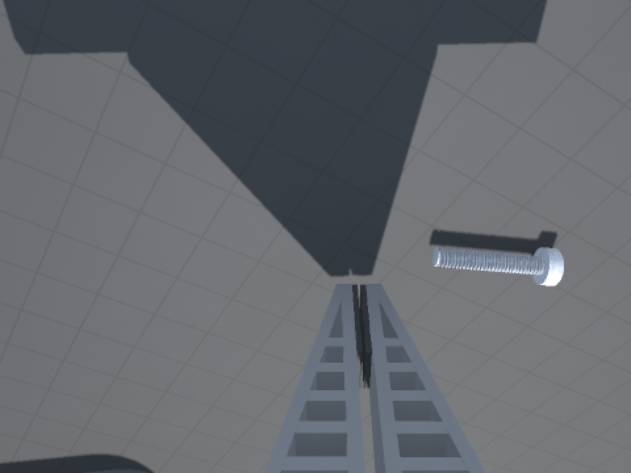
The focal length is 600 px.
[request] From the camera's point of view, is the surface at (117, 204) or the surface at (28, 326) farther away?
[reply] The surface at (28, 326).
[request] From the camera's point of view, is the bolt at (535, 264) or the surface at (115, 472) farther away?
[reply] The surface at (115, 472).
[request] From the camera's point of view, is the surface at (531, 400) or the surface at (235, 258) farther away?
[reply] The surface at (531, 400).
